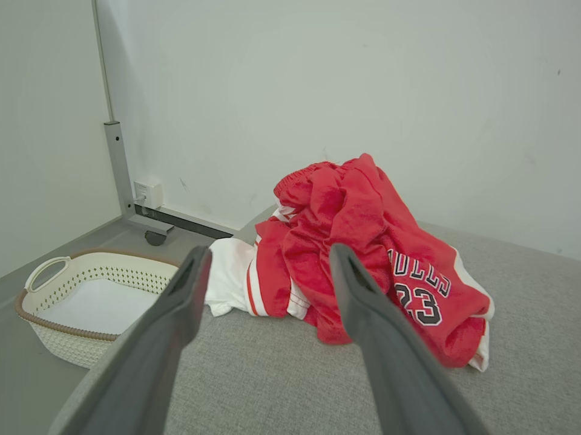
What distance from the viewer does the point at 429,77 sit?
0.647 meters

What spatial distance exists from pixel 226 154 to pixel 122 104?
1.341ft

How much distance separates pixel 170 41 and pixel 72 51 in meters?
0.269

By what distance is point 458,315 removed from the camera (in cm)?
21.1

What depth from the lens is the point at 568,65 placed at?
1.872 feet

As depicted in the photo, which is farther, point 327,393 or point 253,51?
point 253,51

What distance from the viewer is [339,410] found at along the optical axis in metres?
0.190

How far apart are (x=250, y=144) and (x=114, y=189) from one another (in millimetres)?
559

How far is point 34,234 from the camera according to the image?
0.780 meters

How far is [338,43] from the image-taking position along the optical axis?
67.8 cm

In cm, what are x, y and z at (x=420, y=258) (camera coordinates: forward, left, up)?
(25.1, -10.7, -3.4)

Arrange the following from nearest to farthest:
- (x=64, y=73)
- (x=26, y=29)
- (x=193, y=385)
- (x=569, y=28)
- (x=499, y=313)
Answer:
(x=193, y=385) < (x=499, y=313) < (x=569, y=28) < (x=26, y=29) < (x=64, y=73)

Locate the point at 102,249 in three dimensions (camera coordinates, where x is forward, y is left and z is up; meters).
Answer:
(0.683, 0.460, -0.079)

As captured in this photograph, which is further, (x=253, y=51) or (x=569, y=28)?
(x=253, y=51)

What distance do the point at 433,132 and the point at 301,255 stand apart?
0.562 meters

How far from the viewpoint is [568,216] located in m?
0.648

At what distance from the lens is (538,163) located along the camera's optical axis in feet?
2.083

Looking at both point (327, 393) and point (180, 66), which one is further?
point (180, 66)

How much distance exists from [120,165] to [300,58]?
2.291ft

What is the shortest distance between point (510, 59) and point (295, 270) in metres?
0.643

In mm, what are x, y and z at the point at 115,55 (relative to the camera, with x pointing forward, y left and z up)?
(872, 534, 499)

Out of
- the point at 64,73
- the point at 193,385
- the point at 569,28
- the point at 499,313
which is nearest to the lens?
the point at 193,385

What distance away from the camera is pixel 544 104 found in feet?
1.973
